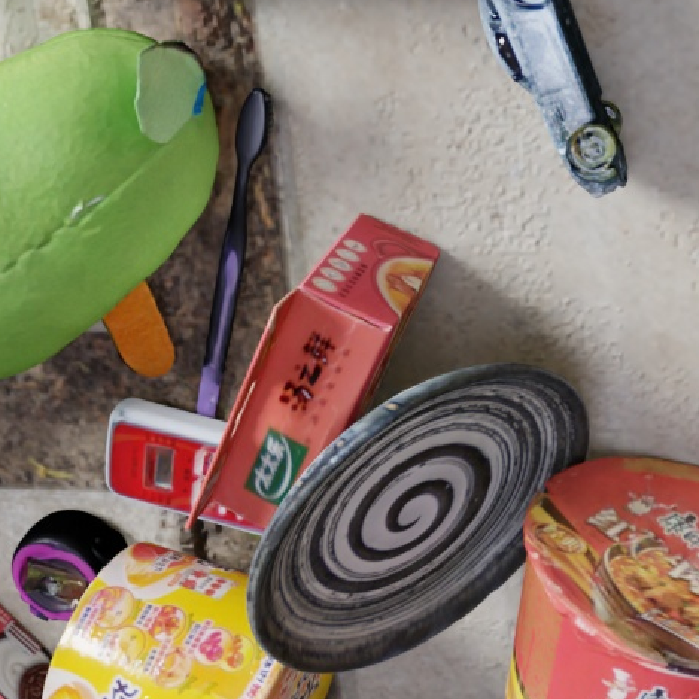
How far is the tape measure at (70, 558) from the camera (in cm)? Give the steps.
Opposite edges: (104, 519), (30, 611)
Actual size ≈ 6.3 cm
Size in pixels = sqrt((104 - 30)^2 + (611 - 519)^2) = 118 px
Focal length ≈ 1370 px
Depth = focal length * actual size / size in pixels = 1370 * 6.3 / 118 = 73.1 cm
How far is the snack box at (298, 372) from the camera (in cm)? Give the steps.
Opposite edges: (386, 223), (236, 528)
Actual size ≈ 14.7 cm
Size in pixels = sqrt((386 - 236)^2 + (528 - 223)^2) = 340 px
Depth = focal length * actual size / size in pixels = 1370 * 14.7 / 340 = 59.2 cm
